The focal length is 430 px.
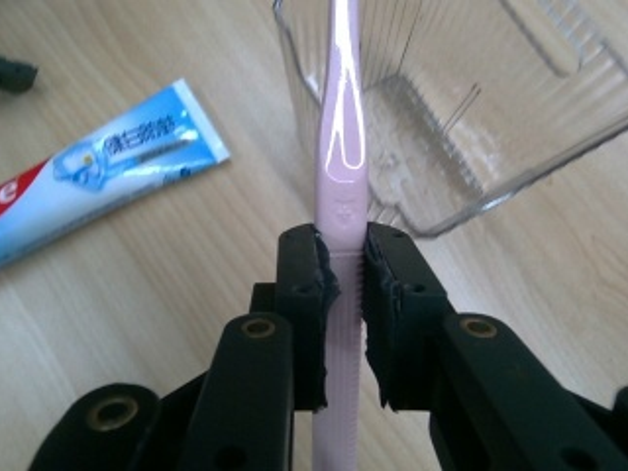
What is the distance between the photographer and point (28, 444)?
0.23 metres

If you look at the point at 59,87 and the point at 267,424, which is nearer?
the point at 267,424

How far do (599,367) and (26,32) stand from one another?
0.41 meters

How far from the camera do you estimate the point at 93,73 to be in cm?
27.3

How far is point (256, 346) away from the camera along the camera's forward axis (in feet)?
0.22

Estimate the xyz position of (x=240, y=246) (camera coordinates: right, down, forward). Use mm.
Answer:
(-43, 6, 251)

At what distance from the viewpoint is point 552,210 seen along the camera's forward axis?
25.5 centimetres

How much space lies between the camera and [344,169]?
0.09 metres

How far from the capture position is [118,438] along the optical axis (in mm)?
51

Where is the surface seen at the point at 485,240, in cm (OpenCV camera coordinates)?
(10.0, 0.3, 25.2)

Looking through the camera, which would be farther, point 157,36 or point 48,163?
point 157,36

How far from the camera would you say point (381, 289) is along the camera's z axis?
0.08m

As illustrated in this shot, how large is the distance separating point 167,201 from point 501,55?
19.4 cm

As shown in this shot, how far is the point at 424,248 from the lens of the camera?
25.1 cm

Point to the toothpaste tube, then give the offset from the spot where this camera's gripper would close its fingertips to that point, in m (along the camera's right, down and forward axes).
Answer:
(46, 201), offset (-0.152, -0.025, 0.116)

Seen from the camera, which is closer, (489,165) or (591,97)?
(591,97)

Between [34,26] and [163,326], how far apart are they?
0.22 meters

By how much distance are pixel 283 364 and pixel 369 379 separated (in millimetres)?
189
